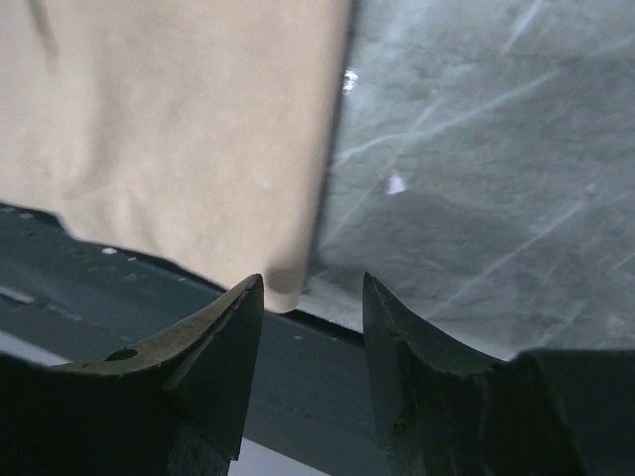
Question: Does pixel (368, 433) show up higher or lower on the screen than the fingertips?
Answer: lower

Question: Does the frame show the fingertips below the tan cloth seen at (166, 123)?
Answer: yes

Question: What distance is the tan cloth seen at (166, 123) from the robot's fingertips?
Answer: ~8.1cm

